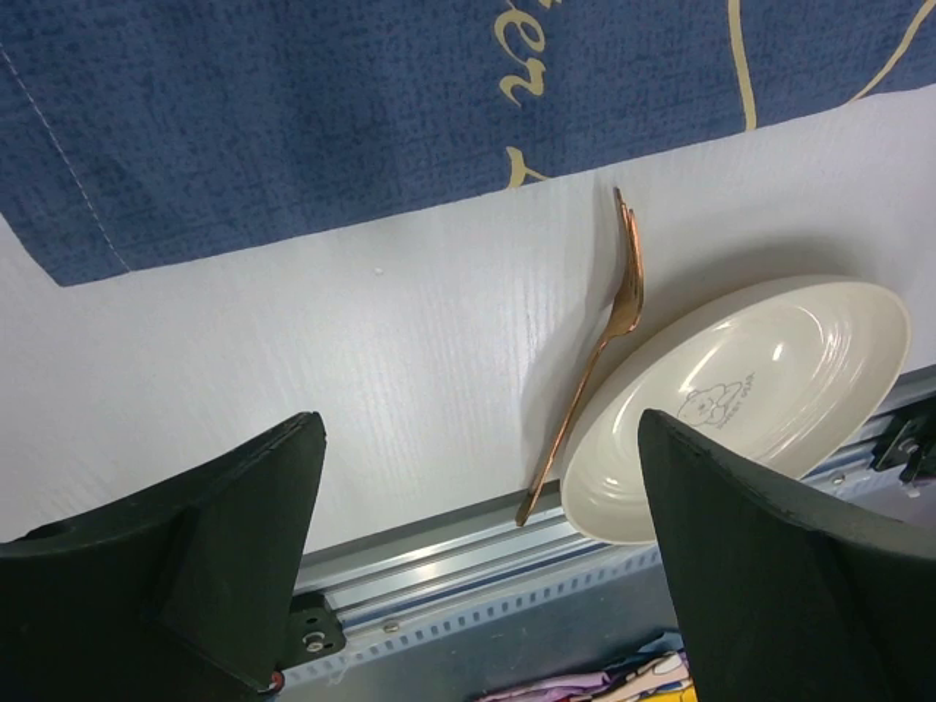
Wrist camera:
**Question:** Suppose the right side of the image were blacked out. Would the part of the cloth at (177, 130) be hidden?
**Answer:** no

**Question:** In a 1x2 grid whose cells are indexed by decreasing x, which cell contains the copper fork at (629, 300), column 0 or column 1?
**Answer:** column 0

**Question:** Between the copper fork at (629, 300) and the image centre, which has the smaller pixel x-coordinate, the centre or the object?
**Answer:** the centre

